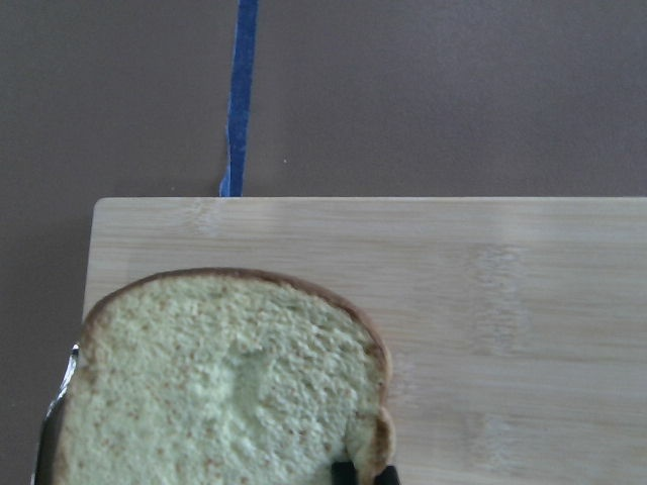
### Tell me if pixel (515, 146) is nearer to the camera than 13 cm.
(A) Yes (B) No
B

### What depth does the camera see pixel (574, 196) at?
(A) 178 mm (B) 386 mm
A

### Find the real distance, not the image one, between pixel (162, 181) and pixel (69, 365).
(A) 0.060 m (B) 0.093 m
B

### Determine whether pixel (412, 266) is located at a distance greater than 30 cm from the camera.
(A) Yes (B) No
B

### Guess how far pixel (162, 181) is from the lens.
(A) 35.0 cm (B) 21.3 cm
B

